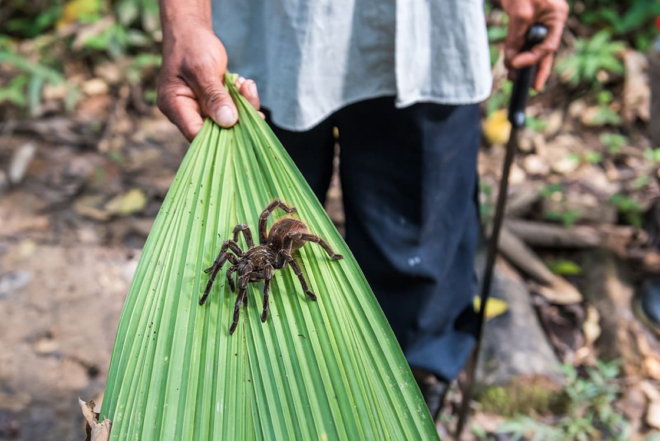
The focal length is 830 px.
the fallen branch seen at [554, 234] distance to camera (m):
2.93
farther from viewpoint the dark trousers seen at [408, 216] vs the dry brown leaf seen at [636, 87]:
dry brown leaf
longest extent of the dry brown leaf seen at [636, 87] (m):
0.28
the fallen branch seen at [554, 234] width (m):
0.08
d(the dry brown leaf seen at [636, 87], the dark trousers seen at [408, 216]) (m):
1.83
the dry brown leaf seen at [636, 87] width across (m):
0.10
